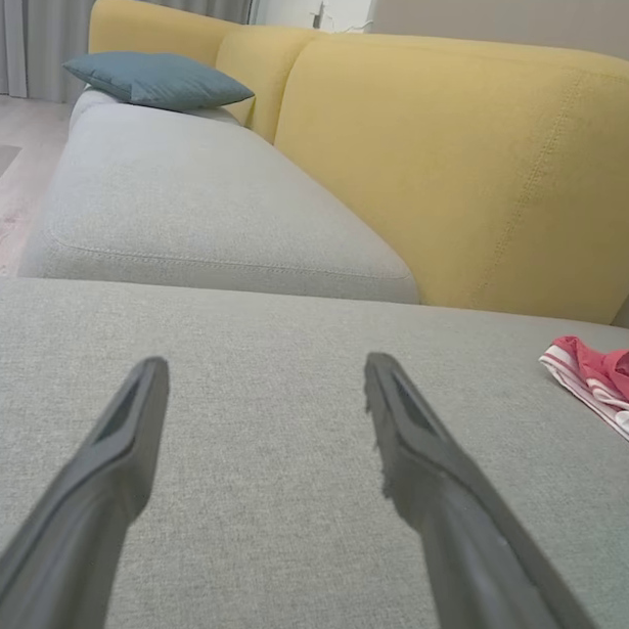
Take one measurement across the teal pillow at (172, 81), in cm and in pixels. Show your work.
Physical span ≈ 67.6 cm
Edges: (63, 64), (253, 95)
Apparent span = √((253 - 63)² + (95 - 64)²) = 193 px
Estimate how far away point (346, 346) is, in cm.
41.3
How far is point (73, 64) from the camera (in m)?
1.731
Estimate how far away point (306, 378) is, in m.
0.357
